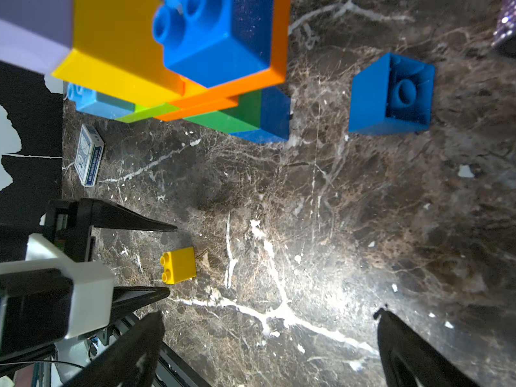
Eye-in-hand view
lateral offset of the yellow lego brick seen at (178, 262) from the gripper fingers (centimeters)? Digits only. Positive means right. -9.7
Along the gripper's forward direction, how far do the fingertips have left to the blue brick seen at (393, 87) (centimeters)? Digits only. 6.9
Tool tip moves 30 cm along its heading. Still short of the yellow lego brick seen at (178, 262) afterwards? No.
